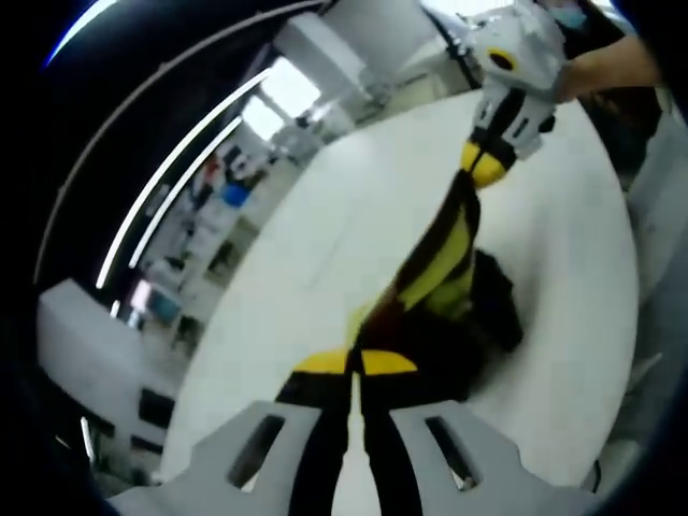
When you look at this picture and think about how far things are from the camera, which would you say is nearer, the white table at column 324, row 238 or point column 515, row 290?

Point column 515, row 290.

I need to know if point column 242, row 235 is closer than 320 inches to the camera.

Yes.

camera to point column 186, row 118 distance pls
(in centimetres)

311.0 centimetres.

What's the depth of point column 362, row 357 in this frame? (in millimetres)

101 millimetres.

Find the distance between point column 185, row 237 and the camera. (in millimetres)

5093 millimetres.

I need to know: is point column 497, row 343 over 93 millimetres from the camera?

Yes.

